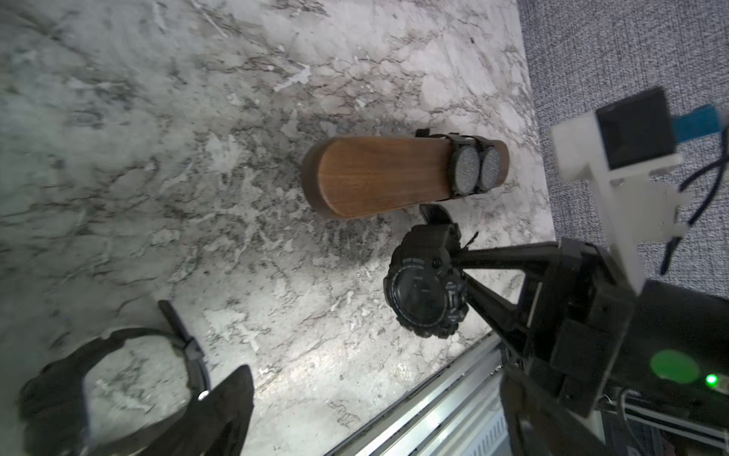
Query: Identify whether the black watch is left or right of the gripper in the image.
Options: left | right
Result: right
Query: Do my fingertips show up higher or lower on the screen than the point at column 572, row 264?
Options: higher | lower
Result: lower
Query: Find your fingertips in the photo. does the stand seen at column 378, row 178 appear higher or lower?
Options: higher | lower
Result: higher
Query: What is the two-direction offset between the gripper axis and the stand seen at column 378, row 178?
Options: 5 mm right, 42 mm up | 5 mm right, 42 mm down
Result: 5 mm right, 42 mm up
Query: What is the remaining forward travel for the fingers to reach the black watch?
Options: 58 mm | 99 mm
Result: 58 mm
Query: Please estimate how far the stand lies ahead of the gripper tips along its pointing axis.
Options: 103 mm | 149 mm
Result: 103 mm
